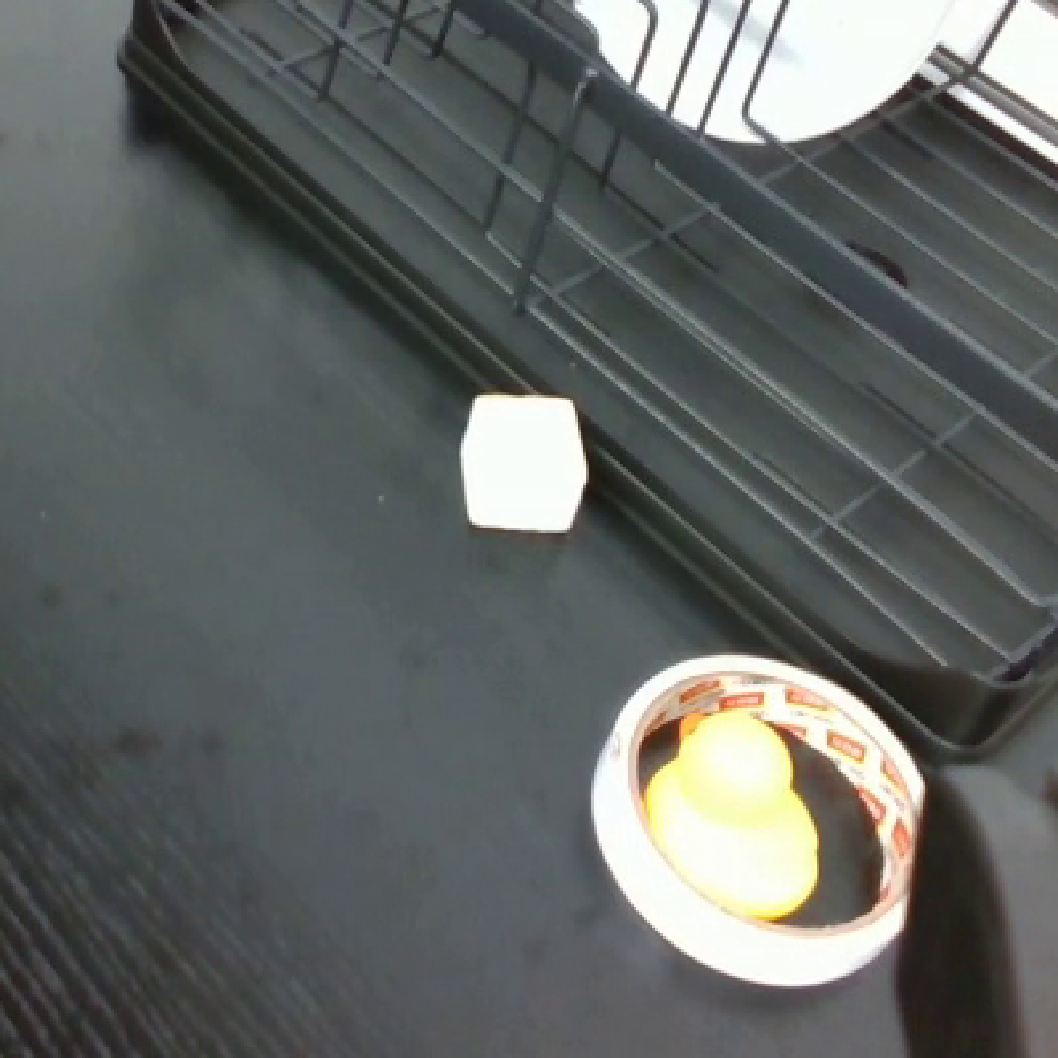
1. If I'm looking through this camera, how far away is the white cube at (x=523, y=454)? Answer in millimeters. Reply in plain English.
Seen from the camera, the white cube at (x=523, y=454) lies at a depth of 521mm.
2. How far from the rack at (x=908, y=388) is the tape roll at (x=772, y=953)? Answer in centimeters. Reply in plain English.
distance from the tape roll at (x=772, y=953) to the rack at (x=908, y=388) is roughly 24.9cm
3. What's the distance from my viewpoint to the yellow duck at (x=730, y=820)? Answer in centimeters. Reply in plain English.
The distance between the lens and the yellow duck at (x=730, y=820) is 44.5cm.
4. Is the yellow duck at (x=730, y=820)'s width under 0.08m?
yep
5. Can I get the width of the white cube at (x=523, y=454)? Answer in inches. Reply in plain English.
The white cube at (x=523, y=454) has a width of 1.6in.
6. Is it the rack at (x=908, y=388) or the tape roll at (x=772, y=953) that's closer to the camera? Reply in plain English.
Of the rack at (x=908, y=388) and the tape roll at (x=772, y=953), the one in front from the camera's view is the tape roll.
